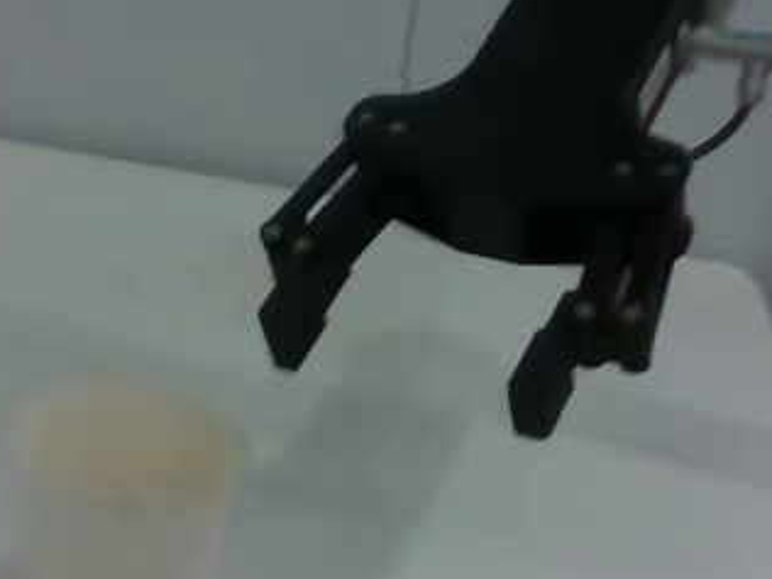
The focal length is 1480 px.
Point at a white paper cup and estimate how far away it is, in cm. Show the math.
Position in the image: (133, 475)
Edge pixels: (25, 542), (221, 542)
Apparent span = 221 - 25 = 196 px
Real span ≈ 5.8 cm
Distance = focal length × real span / apparent span = 1480 × 5.8 / 196 = 43.8 cm
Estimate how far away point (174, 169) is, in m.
0.894
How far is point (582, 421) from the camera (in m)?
0.670
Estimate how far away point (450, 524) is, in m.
0.576
